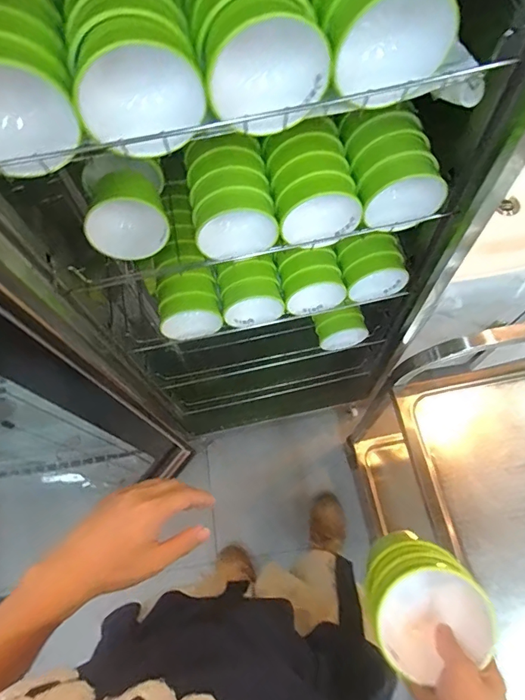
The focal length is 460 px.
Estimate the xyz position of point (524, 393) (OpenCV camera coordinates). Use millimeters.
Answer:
(474, 78, 832)

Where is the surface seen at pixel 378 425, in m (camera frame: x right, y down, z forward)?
(0.351, 0.230, 1.392)

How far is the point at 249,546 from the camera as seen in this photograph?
57.13 inches

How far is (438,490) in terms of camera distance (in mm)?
801

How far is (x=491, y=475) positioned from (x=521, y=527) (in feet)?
0.299

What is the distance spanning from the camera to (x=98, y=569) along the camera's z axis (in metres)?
0.423

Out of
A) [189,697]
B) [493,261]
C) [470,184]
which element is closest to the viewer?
[189,697]

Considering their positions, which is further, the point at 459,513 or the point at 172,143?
the point at 459,513

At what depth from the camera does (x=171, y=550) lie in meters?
0.460

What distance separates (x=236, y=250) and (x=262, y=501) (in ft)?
3.439

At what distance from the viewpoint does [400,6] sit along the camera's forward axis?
0.420 m

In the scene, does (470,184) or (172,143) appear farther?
(470,184)

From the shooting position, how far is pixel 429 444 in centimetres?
82.9

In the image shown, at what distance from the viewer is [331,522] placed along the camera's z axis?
4.696 feet

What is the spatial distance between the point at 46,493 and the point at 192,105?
1.525 metres

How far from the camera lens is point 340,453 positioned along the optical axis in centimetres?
149.4

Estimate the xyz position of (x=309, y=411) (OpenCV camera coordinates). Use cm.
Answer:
(15.4, 20.1, 151.1)

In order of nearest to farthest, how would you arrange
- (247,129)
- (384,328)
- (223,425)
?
(247,129), (384,328), (223,425)

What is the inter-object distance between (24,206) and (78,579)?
0.721 meters

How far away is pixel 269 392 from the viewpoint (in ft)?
4.325

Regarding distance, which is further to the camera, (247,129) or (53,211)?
(53,211)

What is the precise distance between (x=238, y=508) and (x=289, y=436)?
0.285 meters

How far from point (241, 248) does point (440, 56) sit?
0.334 m
